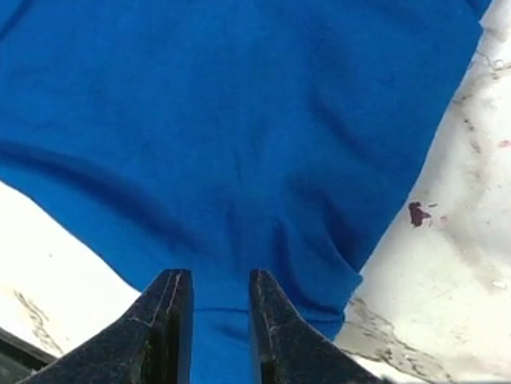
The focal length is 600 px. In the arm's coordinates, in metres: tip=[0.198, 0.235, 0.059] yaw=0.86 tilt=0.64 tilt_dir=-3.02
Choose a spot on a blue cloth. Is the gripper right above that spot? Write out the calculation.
Blue cloth: at (202, 40)
Going straight down, the gripper lands at: (279, 226)
Offset right in the picture ≈ -0.025 m
Offset up in the picture ≈ 0.051 m
Picture right, in the arm's axes = (cos(yaw), sin(yaw)) = (cos(0.86), sin(0.86)) = (0.652, 0.758)
Picture up, in the arm's axes = (-sin(yaw), cos(yaw)) = (-0.758, 0.652)
Move = offset right × picture right + offset up × picture up = -0.025 × (0.652, 0.758) + 0.051 × (-0.758, 0.652) = (-0.055, 0.014) m
Goal = tip + move = (0.198, 0.235) + (-0.055, 0.014) = (0.143, 0.249) m
Distance to move = √((-0.055)² + 0.014²) = 0.057 m
Lined up (within 0.02 m)? 0.057 ≥ 0.02, so no
